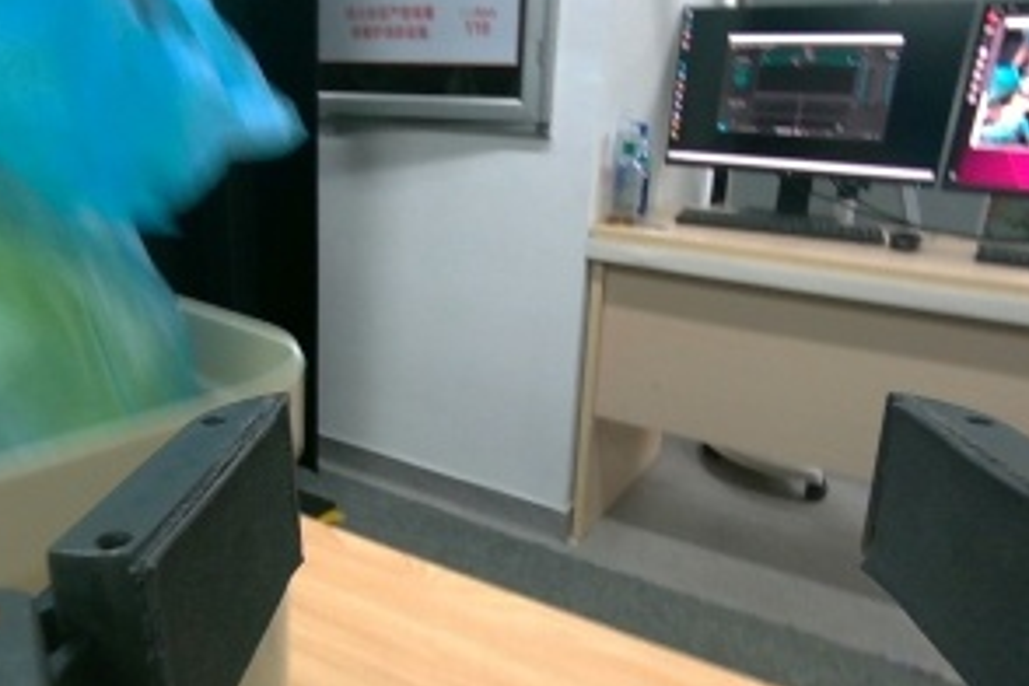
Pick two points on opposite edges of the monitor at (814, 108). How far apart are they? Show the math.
True size ≈ 58.5 cm
Endpoints: (673, 108), (953, 108)
Size in the image = 953 − 673 = 280 px
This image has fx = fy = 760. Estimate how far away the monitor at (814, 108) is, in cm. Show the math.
Depth = focal length × true size ÷ size in the image = 760 × 58.5 ÷ 280 = 158.8 cm
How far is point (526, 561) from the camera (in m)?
1.701
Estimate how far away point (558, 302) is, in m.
1.630
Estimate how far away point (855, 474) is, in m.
1.448
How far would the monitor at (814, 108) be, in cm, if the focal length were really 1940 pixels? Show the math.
Depth = focal length × true size ÷ size in the image = 1940 × 58.5 ÷ 280 = 405.3 cm
